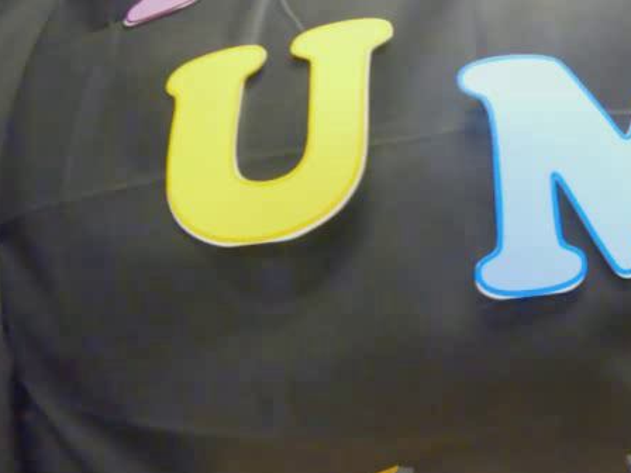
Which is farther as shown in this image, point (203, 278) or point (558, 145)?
point (203, 278)

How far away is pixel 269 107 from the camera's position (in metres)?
0.62

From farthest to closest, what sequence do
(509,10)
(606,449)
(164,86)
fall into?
(164,86)
(509,10)
(606,449)

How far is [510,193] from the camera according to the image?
481 mm

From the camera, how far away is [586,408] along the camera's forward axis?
0.43 m

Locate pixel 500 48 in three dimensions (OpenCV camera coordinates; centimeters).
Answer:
(22.1, -29.3, 52.3)

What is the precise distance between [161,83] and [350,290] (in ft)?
1.65

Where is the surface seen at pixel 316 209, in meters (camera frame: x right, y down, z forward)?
(0.000, -0.038, 0.559)

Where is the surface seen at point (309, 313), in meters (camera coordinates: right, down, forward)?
(-0.010, 0.105, 0.556)

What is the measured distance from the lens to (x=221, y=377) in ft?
1.95

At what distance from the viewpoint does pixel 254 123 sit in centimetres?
62.0

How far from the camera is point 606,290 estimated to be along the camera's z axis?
431 mm

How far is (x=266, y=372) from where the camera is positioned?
22.47 inches

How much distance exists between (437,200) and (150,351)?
48.5 cm

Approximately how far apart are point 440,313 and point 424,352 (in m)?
0.06

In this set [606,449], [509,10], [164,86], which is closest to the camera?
[606,449]

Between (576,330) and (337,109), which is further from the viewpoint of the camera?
(337,109)

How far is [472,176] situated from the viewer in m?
0.51

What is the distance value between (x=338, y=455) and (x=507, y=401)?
0.24m

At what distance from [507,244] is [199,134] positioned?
463 mm

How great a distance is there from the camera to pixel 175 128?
660 mm

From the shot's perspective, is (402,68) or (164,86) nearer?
(402,68)

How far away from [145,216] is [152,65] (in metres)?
0.30
